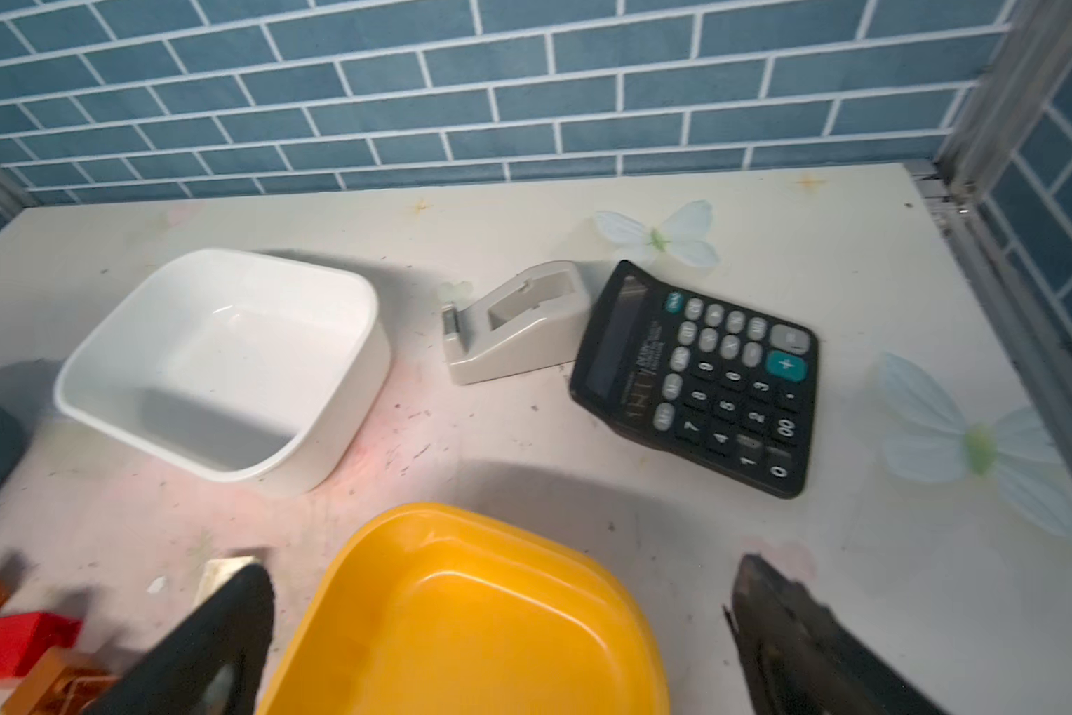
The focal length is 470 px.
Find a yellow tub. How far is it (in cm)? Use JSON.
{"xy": [465, 624], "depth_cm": 26.7}
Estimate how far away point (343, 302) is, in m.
0.417
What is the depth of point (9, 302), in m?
0.572
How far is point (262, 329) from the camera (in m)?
0.448
